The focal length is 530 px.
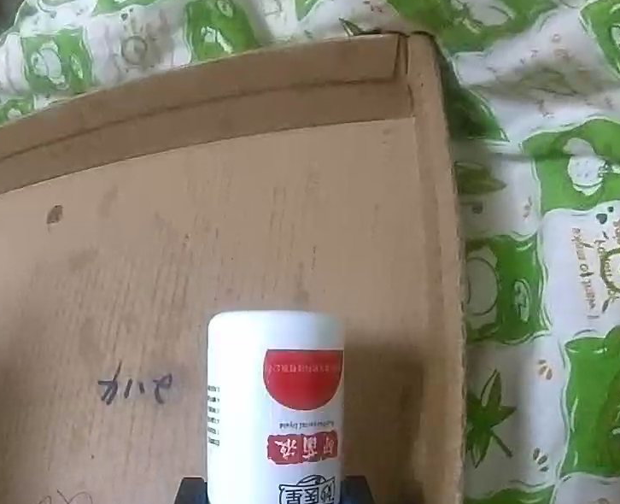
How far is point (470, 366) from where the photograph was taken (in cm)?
14.0

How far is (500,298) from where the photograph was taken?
0.487 feet

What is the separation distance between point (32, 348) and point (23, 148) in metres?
0.096

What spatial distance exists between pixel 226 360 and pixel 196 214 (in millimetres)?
101

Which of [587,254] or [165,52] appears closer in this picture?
[587,254]

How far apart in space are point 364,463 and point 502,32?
125mm

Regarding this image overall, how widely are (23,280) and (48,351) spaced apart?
0.138ft

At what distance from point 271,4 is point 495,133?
0.333ft

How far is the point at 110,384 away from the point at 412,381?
0.096 metres

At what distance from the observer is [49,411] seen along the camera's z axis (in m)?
0.160

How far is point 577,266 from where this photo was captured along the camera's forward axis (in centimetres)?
14.0

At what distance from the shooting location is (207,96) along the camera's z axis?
0.191 m

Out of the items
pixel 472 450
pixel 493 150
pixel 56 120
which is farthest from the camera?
pixel 56 120

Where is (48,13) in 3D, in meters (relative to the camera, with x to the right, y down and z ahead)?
(-0.129, -0.131, 0.229)

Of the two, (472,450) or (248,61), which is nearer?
(472,450)

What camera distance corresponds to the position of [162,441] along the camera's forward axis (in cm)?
14.5

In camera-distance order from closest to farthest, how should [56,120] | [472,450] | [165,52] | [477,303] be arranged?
1. [472,450]
2. [477,303]
3. [56,120]
4. [165,52]

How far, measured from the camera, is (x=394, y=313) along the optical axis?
0.151 m

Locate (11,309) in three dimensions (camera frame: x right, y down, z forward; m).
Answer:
(-0.122, 0.019, 0.190)

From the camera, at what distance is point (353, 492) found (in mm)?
103

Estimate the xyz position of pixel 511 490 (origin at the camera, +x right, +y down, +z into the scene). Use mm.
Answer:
(54, 59, 119)

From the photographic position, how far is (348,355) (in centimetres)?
14.7

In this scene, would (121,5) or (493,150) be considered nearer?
(493,150)
